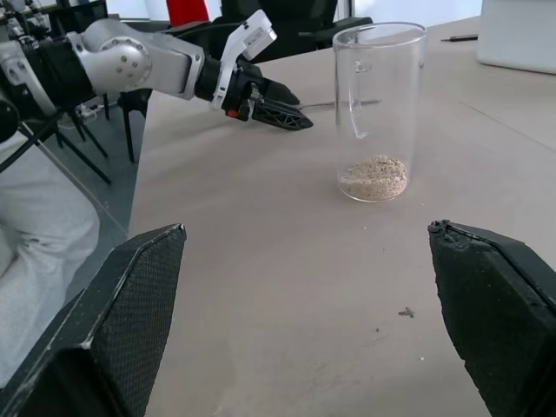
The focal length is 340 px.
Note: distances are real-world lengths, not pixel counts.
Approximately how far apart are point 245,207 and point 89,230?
678 millimetres

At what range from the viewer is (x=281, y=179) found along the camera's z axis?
0.315 metres

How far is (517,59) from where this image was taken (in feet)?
1.432

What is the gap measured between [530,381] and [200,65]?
376mm

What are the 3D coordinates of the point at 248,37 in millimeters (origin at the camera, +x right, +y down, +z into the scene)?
(-28, -179, 360)

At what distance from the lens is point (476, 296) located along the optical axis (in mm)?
74

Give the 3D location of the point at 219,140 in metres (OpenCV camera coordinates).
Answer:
(-0.065, -0.079, 0.404)

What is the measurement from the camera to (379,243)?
0.762 feet

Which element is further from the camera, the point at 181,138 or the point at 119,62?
the point at 181,138

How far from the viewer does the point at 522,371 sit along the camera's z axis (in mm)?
62

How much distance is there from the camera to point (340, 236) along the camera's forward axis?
0.799 feet

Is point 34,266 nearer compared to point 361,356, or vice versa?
point 361,356

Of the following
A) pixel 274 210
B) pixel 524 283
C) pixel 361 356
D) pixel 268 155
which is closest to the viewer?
pixel 524 283

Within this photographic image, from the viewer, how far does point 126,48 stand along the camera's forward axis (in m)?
0.325

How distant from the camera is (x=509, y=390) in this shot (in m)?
0.066

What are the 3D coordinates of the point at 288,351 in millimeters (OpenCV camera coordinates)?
(7, 75, 178)

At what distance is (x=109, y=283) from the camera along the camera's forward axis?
0.065 m

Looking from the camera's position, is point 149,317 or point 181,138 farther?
point 181,138

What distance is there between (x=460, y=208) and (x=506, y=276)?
0.203m

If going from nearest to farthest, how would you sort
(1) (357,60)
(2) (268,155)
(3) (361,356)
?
(3) (361,356)
(1) (357,60)
(2) (268,155)

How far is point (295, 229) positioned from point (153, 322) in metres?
0.186

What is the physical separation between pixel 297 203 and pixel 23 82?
10.51 inches
